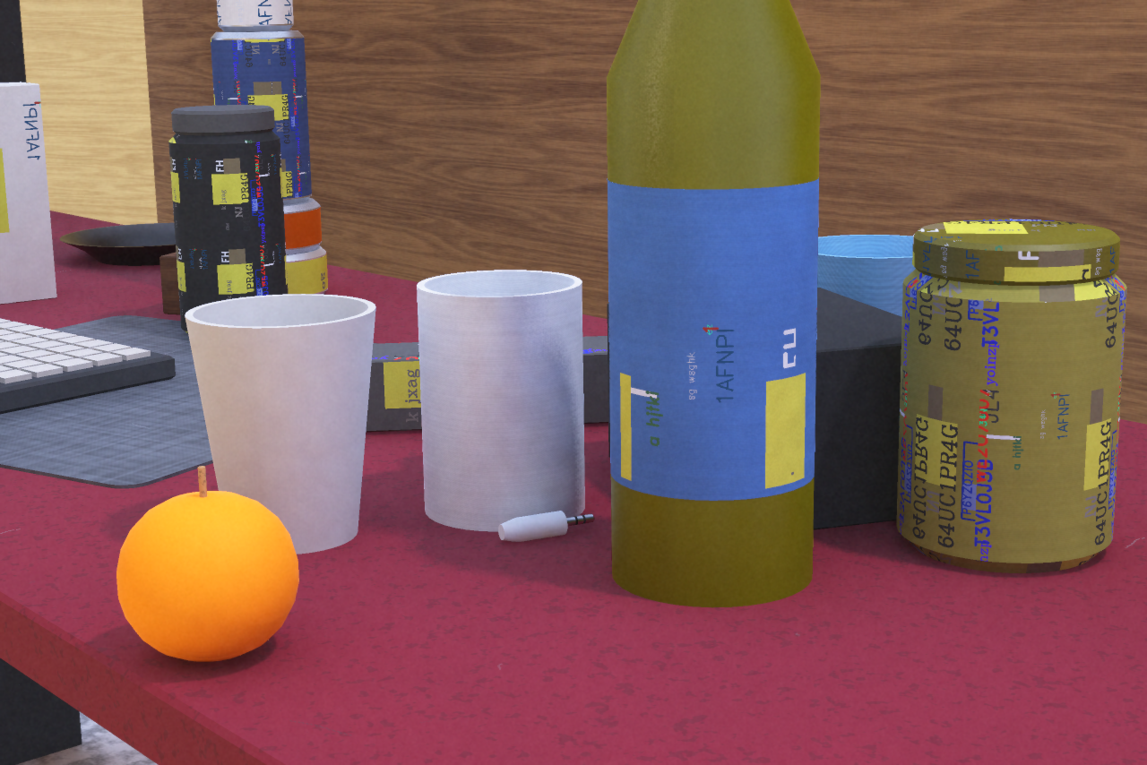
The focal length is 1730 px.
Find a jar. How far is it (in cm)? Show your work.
Position in the image: (227, 204)
Endpoints: (174, 221), (284, 213)
Span in pixels = √((284 − 174)² + (221 − 213)²) = 110 px
Actual span ≈ 6.9 cm
Depth = focal length × actual span ÷ span in pixels = 1730 × 6.9 ÷ 110 = 108.5 cm
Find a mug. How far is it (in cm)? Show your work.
Position in the image: (501, 396)
Endpoints: (421, 403), (583, 397)
Span in pixels = √((583 − 421)² + (403 − 397)²) = 162 px
Actual span ≈ 6.7 cm
Depth = focal length × actual span ÷ span in pixels = 1730 × 6.7 ÷ 162 = 71.5 cm
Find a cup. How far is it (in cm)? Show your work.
Position in the image: (288, 406)
Endpoints: (205, 416), (366, 428)
Span in pixels = √((366 − 205)² + (428 − 416)²) = 161 px
Actual span ≈ 6.3 cm
Depth = focal length × actual span ÷ span in pixels = 1730 × 6.3 ÷ 161 = 67.7 cm
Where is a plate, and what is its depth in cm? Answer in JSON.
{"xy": [125, 238], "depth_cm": 151.5}
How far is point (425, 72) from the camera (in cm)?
155.3
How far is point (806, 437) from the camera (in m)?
0.624
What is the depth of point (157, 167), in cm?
196.9
